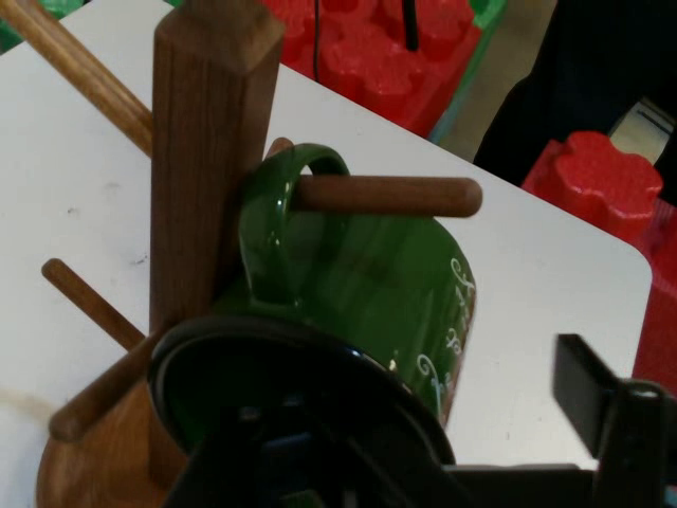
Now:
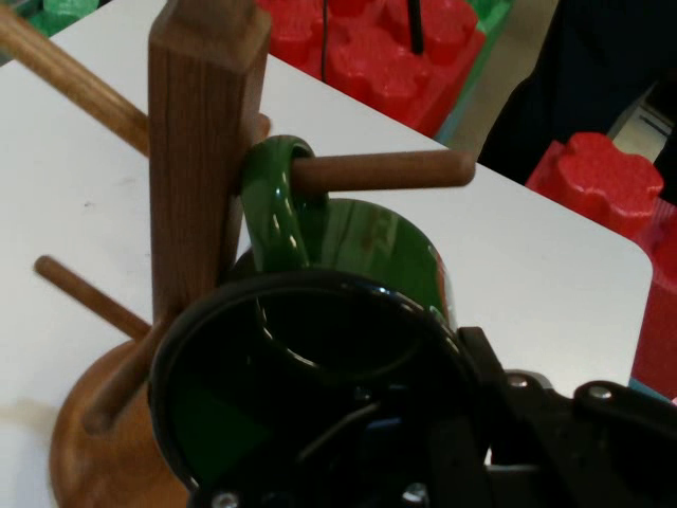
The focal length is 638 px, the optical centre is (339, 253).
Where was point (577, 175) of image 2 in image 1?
[574, 175]
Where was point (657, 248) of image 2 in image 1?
[656, 250]
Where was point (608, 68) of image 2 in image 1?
[607, 65]
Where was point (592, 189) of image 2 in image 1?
[590, 191]
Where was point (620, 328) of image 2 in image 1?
[619, 336]
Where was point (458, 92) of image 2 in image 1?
[454, 89]
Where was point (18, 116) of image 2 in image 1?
out of view
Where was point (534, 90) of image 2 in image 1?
[531, 87]
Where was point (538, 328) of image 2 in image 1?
[536, 337]
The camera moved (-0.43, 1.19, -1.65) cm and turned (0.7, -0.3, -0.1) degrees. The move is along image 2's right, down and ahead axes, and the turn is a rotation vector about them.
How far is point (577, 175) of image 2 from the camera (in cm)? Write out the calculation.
In image 1: (574, 175)
Lens distortion: small
Without the rotation = (574, 175) rotated by (-0.7, 0.3, 0.1) degrees = (578, 183)
Shift in y = 183 - 175 = 8 px, too small to triangulate
Depth ≈ 72.8 cm
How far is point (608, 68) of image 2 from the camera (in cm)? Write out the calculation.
In image 1: (607, 65)
Lens distortion: small
Without the rotation = (607, 65) rotated by (-0.7, 0.3, 0.1) degrees = (610, 74)
Shift in y = 74 - 68 = 6 px, too small to triangulate
Depth ≈ 86.9 cm
